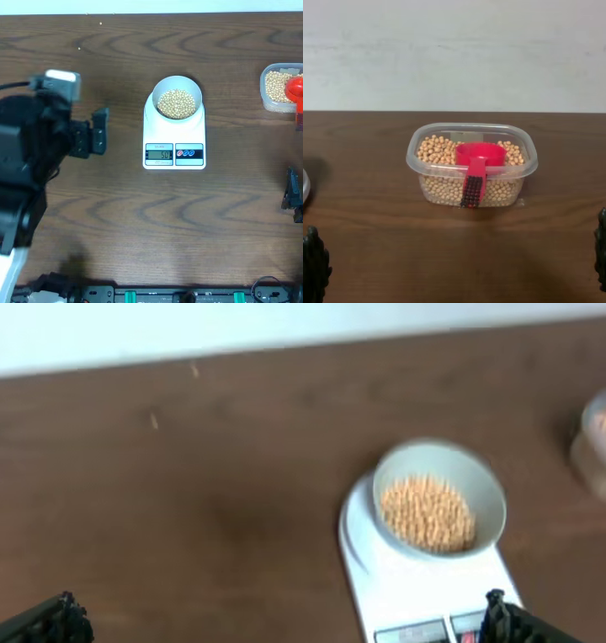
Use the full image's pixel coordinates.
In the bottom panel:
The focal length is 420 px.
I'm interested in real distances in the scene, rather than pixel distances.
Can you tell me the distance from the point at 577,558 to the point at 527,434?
0.166 meters

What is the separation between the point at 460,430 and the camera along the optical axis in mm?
537

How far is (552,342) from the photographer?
0.646m

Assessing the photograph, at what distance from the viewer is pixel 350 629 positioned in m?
0.396

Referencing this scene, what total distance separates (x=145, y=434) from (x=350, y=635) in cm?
32.9

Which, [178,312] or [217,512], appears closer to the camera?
[217,512]

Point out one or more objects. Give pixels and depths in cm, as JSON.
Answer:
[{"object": "bowl", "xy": [489, 498], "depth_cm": 40.0}]

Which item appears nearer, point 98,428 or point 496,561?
point 496,561

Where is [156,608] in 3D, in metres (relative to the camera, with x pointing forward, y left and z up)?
(0.394, 0.140, -0.130)

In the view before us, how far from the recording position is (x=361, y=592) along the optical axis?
0.392 m

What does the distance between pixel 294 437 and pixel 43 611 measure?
442mm

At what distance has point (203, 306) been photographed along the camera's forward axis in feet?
1.694

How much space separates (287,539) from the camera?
44.2cm

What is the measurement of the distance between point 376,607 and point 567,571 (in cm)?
21.8

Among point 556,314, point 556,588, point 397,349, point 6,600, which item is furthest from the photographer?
point 556,314

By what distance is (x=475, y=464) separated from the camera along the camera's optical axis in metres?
0.405

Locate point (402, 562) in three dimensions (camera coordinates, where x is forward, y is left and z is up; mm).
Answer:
(391, -91, -83)

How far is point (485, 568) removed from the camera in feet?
1.357
